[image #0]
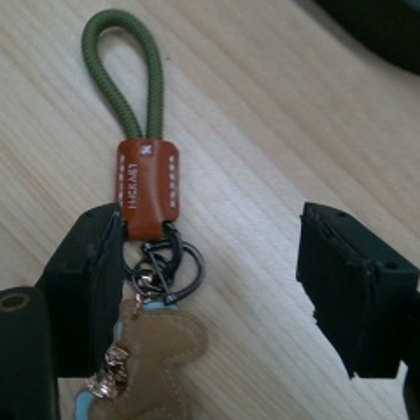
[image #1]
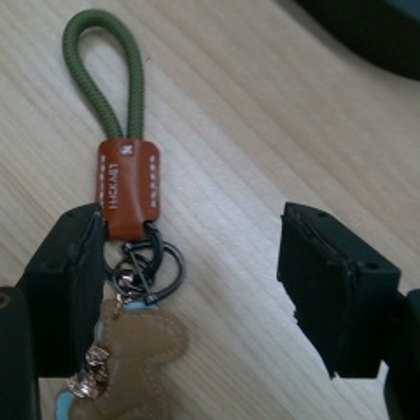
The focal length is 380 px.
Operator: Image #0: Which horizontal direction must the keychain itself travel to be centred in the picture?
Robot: right
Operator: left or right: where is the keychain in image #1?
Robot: left
